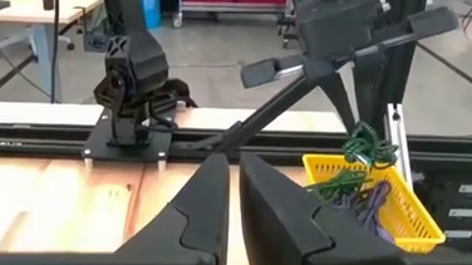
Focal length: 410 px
Q1. How much more forward travel do the fingers need to be level with the basket @ (406,220)? Roughly is fine.
A1. Looks like 11 in.

Q2. Is the basket @ (406,220) positioned to the left or right of the gripper in this frame?
A2. I'd say right.

Q3. I'm the arm. In my wrist camera, how far is the basket @ (406,220) above or below where I'm pointing? Roughly is fine.
A3. Should be 9 in down.

